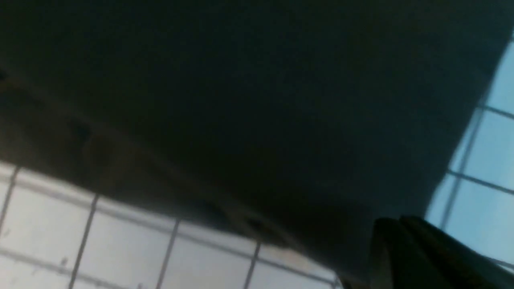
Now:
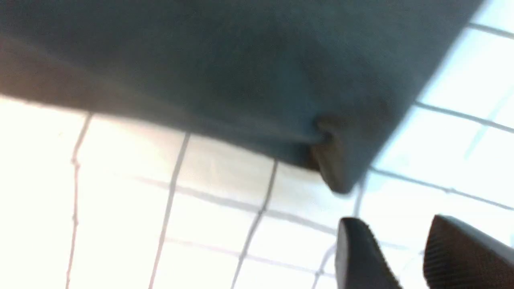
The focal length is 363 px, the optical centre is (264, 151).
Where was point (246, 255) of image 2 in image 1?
out of view
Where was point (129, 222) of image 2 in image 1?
out of view
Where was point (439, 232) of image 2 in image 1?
on the gripper
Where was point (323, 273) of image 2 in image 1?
out of view
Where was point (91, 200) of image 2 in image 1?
out of view
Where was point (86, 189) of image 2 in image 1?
out of view
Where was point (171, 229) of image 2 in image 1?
out of view
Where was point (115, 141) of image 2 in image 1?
out of view
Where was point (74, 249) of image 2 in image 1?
out of view
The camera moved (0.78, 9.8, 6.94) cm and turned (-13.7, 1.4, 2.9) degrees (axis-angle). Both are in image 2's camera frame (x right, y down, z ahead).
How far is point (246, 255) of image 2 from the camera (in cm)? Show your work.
Match in image 1: out of view, so can't triangulate
Depth by eye ≈ 20.9 cm
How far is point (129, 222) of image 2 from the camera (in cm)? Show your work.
Match in image 1: out of view, so can't triangulate
Depth by eye ≈ 20.2 cm
